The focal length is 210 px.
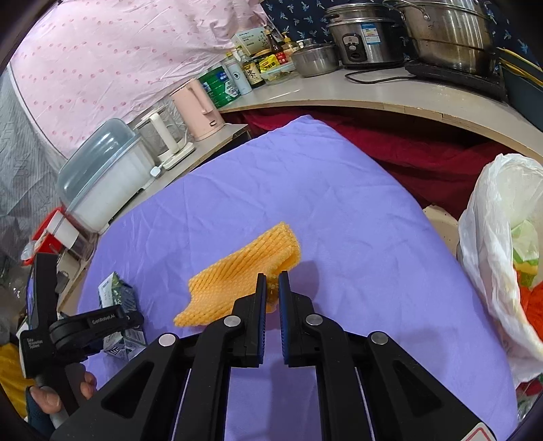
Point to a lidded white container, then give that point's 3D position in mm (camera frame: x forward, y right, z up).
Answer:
(101, 176), at (515, -574, 171)

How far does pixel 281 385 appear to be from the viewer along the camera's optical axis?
0.422 feet

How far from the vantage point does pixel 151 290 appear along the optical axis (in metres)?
0.250

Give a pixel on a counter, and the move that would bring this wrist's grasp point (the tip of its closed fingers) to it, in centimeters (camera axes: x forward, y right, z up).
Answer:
[356, 91], offset (24.1, 18.6, 34.2)

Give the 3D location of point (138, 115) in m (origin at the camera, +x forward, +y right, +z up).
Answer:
(0.675, -0.583, 0.489)

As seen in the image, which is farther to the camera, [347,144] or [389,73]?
[389,73]

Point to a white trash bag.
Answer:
(499, 244)

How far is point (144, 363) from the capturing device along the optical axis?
48 mm

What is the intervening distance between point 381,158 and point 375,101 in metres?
0.157

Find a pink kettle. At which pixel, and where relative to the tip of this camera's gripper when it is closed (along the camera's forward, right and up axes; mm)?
(199, 108), offset (539, -281, 487)

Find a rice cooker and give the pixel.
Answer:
[363,40]

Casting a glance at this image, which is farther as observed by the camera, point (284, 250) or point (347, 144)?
point (347, 144)

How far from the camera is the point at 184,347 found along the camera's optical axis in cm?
6.6

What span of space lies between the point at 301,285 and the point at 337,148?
226 millimetres

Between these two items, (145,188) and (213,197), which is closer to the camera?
(213,197)

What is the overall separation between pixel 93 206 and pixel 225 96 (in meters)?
0.704

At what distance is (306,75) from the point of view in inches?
24.99

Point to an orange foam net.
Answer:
(244, 275)

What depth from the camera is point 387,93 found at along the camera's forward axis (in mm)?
317

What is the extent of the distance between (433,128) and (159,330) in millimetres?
586

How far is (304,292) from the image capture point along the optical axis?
178mm

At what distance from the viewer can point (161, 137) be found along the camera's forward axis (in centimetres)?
60.3

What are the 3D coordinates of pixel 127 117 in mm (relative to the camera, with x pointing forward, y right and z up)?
(644, -624, 474)
